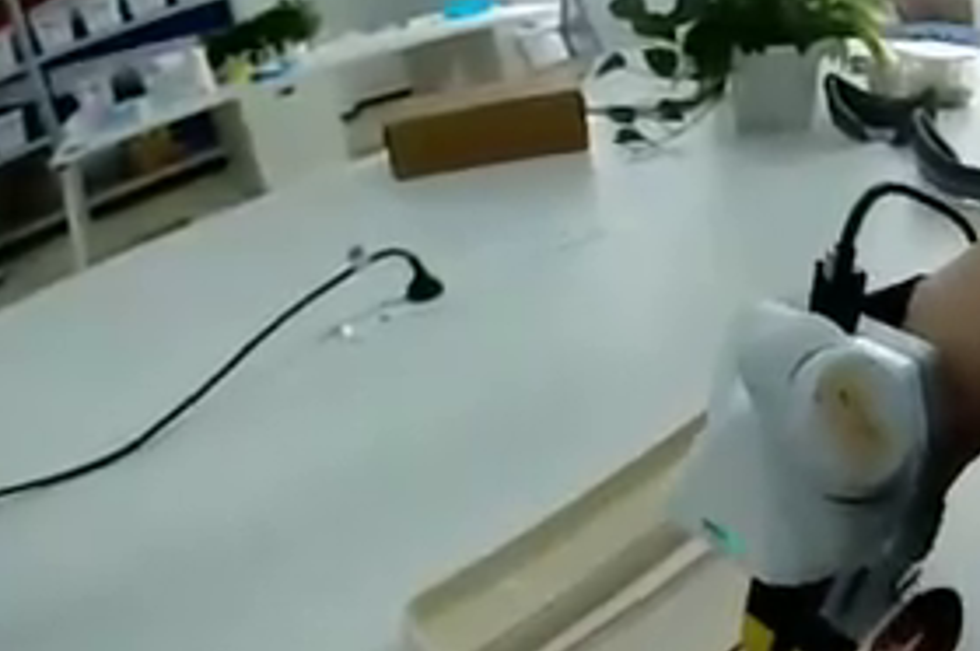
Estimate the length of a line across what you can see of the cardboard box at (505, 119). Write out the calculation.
True span ≈ 29.6 cm
Endpoints: (385, 138), (582, 108)
Span in pixels = √((582 − 385)² + (138 − 108)²) = 199 px
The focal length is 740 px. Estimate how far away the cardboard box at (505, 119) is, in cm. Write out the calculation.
Distance from the camera = focal length × true span ÷ span in pixels = 740 × 29.6 ÷ 199 = 110.1 cm
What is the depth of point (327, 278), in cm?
83.6
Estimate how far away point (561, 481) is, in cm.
45.8
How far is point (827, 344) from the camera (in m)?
0.170
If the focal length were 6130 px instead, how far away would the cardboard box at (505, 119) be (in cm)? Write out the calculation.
Distance from the camera = focal length × true span ÷ span in pixels = 6130 × 29.6 ÷ 199 = 911.8 cm
